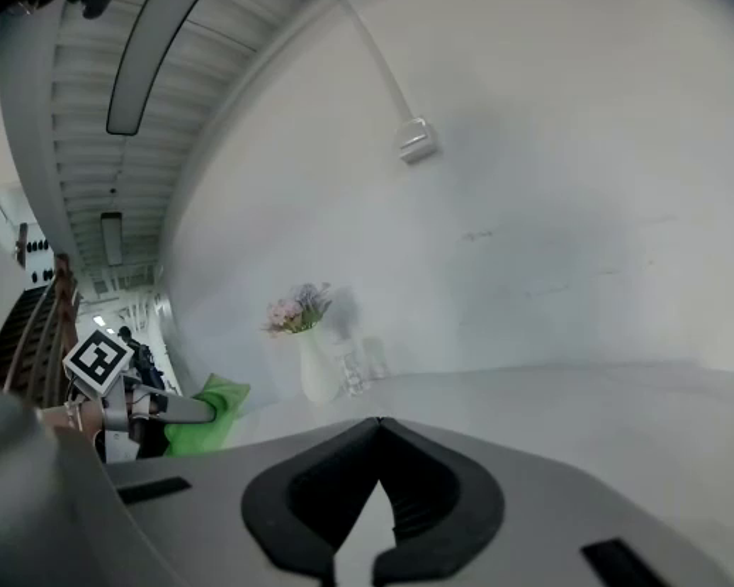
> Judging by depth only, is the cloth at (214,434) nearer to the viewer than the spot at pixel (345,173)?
Yes
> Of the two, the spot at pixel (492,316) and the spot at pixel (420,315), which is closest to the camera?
The spot at pixel (492,316)
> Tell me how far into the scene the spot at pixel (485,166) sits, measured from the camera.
403 mm
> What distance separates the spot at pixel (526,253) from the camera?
383 mm
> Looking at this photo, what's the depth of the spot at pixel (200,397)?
226 mm
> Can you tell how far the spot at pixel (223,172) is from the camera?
1015 mm
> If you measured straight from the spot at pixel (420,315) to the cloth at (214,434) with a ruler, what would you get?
481 mm
